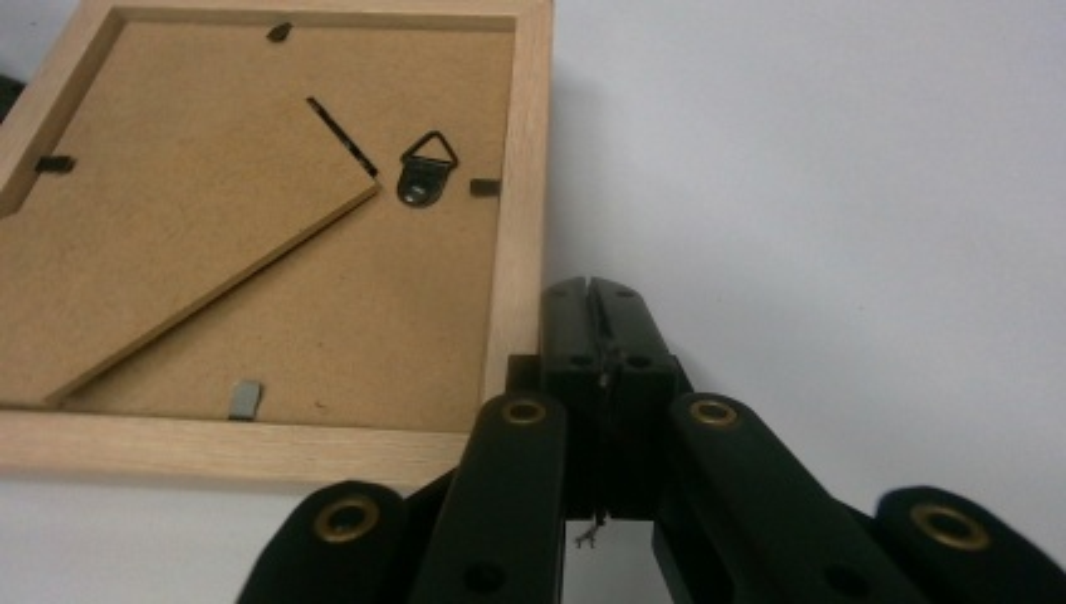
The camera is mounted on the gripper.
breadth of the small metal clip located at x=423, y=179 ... 1.1 centimetres
